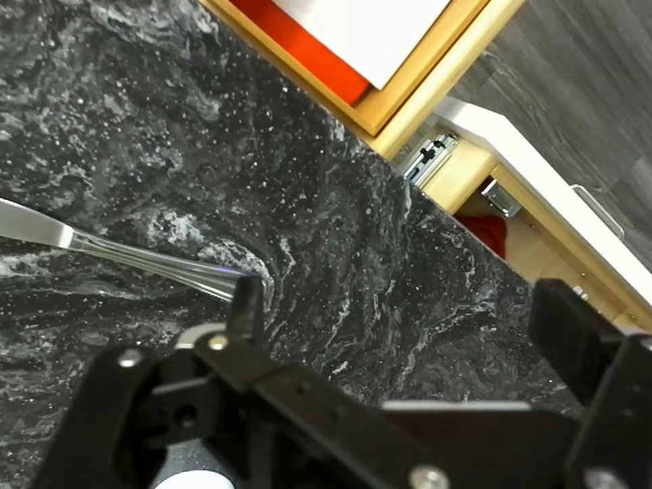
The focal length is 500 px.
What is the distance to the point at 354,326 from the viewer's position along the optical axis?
1.114ft

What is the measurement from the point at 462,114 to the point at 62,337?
324 mm

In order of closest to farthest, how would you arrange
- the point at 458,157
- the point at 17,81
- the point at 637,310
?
the point at 17,81, the point at 458,157, the point at 637,310

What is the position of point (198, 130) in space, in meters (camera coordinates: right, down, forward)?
(-0.066, -0.059, 0.255)

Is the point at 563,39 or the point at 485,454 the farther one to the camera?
the point at 563,39

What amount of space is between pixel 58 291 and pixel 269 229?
12.3 cm

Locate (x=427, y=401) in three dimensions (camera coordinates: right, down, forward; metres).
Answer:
(0.079, 0.122, 0.390)

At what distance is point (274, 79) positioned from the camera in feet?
0.836

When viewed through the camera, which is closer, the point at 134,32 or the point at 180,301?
the point at 134,32

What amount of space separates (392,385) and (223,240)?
0.177 metres

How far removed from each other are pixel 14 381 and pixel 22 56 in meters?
0.187

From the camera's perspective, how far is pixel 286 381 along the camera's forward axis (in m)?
0.094

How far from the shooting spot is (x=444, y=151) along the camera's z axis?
0.429m

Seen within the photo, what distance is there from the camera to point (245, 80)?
0.821 ft

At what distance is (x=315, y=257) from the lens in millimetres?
307

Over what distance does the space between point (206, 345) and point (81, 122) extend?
0.579 ft

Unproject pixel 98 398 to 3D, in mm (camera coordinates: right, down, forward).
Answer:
(-43, 29, 93)

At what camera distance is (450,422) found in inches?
3.70

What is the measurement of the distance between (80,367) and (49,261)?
0.244ft

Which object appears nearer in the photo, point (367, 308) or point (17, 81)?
point (17, 81)

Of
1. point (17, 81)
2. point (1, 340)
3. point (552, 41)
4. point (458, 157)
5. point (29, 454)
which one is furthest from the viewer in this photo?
point (552, 41)

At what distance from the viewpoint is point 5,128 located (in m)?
0.230

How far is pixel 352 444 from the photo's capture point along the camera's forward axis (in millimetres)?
78
